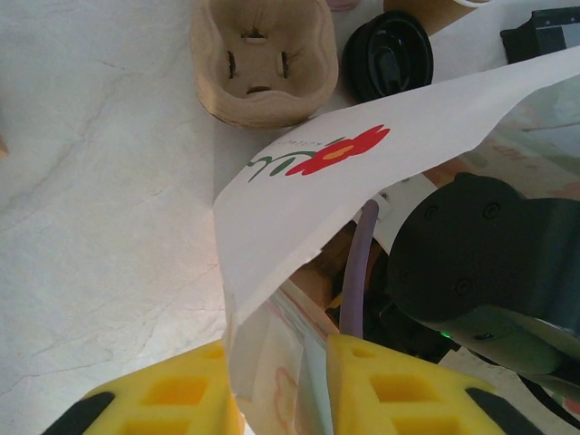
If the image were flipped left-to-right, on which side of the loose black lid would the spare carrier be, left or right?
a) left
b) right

b)

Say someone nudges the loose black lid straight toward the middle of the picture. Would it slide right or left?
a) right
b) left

b)

